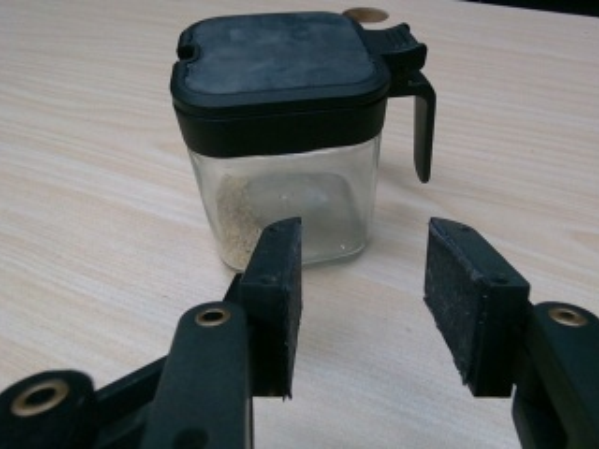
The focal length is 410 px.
(1) Who's closer to the camera, pixel (300, 73) or pixel (98, 318)?
Solution: pixel (300, 73)
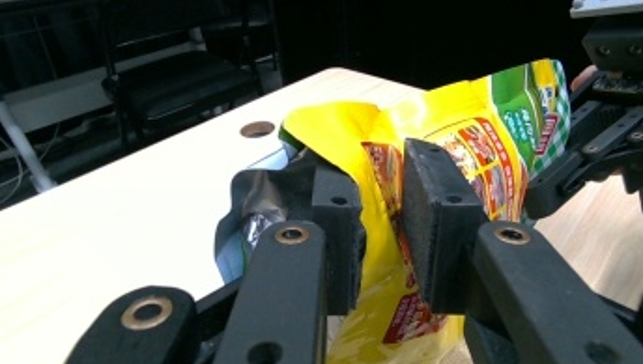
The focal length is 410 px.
(2) Who's closer to the camera, pixel (384, 68) or pixel (114, 126)?
Solution: pixel (384, 68)
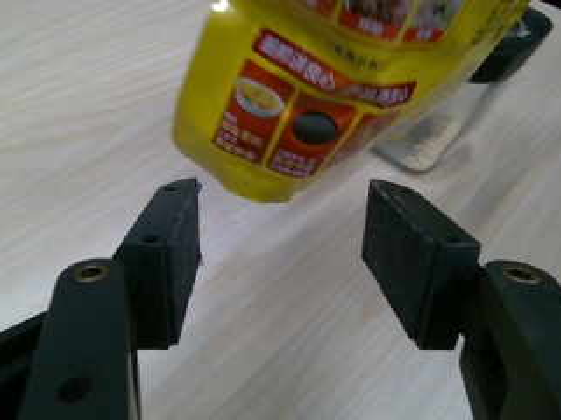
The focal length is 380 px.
(3) Who's closer to the camera, pixel (346, 291) or pixel (162, 328)?
Solution: pixel (162, 328)
